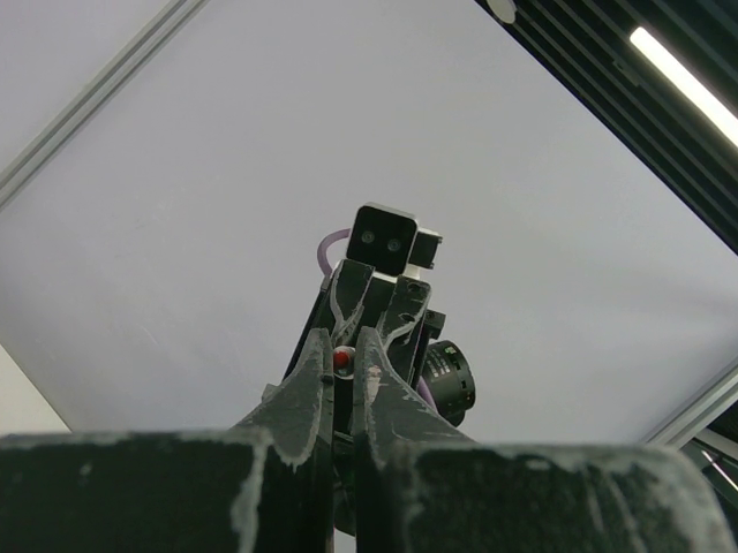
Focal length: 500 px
the spot at (306, 273) z distance from camera (cm):
80.7
sensor-to-spot at (415, 282) distance (cm):
30.4
shallower of the spot at (390, 264) and the spot at (314, 103):
spot at (390, 264)
the spot at (345, 53) depth from viewpoint (cm):
81.7
the spot at (351, 103) z-depth (cm):
81.2
depth to the spot at (551, 182) (cm):
78.1
